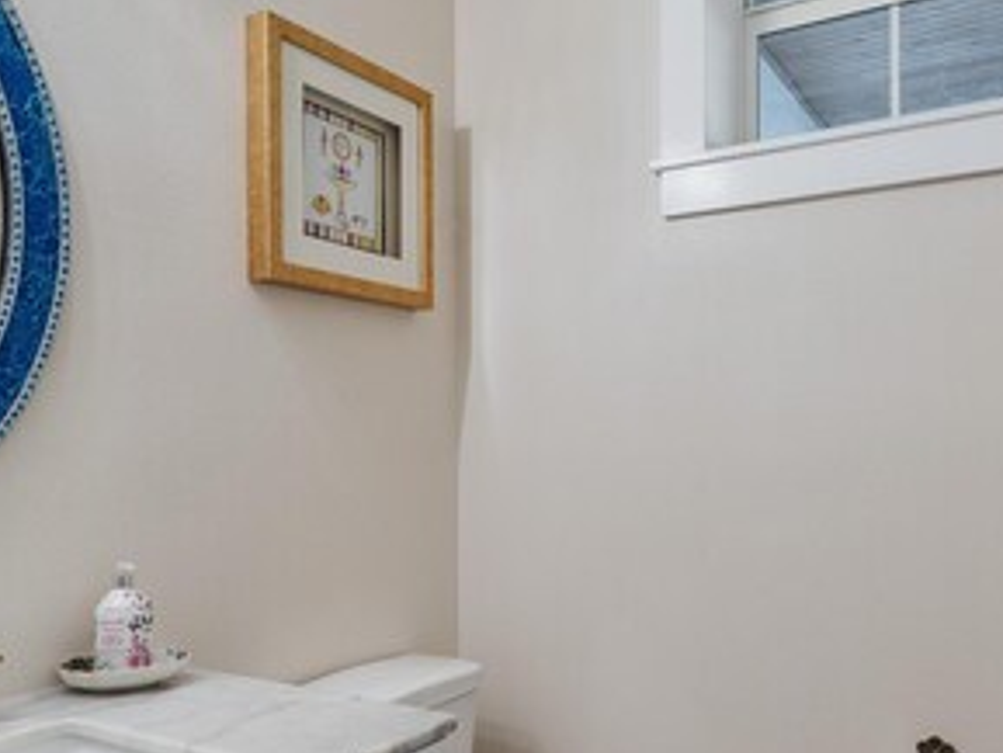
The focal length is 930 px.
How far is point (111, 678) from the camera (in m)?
1.246
